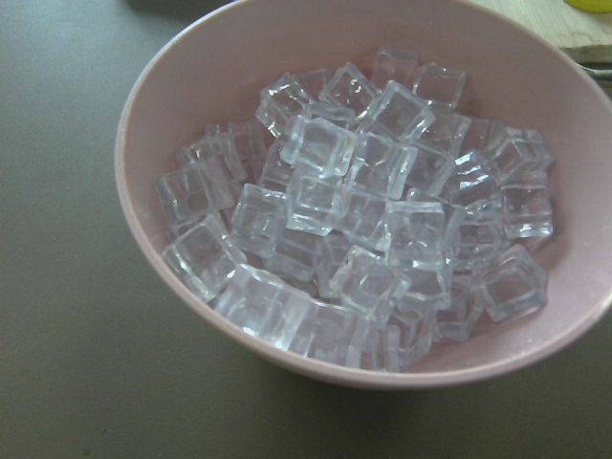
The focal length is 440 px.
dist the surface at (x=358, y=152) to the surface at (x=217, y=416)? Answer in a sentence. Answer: The distance of the surface at (x=358, y=152) from the surface at (x=217, y=416) is about 13.7 centimeters.
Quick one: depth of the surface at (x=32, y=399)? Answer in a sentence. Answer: The surface at (x=32, y=399) has a depth from the camera of 20.8 centimeters.
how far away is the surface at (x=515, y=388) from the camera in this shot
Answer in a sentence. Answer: Along the camera's viewing axis, the surface at (x=515, y=388) is 21.9 centimeters out.
